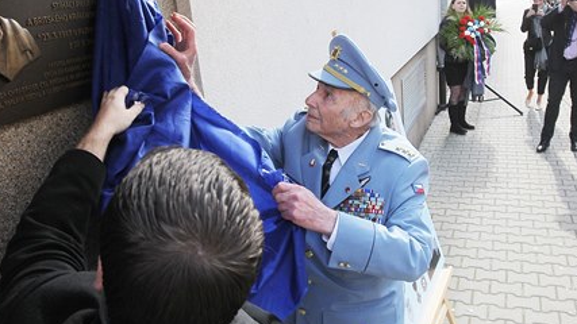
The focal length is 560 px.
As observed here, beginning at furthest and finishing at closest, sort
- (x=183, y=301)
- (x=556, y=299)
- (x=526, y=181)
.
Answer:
(x=526, y=181), (x=556, y=299), (x=183, y=301)

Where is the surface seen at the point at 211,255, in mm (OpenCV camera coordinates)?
(-125, 153, 923)

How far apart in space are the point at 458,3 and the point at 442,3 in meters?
2.32

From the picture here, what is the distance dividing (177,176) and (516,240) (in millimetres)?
4756

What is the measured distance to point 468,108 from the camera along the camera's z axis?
10123 mm

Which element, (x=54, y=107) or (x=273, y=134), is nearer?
(x=54, y=107)

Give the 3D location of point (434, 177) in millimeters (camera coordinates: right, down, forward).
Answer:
(1755, 186, 6730)

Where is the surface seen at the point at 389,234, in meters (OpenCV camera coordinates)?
(0.32, 0.23, 1.78)

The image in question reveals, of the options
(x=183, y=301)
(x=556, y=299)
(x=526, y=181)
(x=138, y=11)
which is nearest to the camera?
(x=183, y=301)

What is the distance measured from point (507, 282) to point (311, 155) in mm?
3021

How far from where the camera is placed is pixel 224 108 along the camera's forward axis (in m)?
2.52

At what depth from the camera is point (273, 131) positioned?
2284 mm

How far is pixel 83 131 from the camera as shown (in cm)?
179

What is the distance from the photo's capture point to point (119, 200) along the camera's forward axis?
0.96 metres

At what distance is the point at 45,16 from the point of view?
154 cm

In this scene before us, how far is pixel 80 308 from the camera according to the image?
122 centimetres

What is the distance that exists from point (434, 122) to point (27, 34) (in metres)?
8.51

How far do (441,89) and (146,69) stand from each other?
9.24 meters

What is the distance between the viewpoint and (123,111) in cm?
155

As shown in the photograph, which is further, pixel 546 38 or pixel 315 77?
pixel 546 38

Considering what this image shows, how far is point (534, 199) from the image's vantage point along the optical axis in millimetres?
5935

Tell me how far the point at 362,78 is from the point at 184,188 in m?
1.24

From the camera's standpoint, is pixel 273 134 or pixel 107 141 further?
pixel 273 134
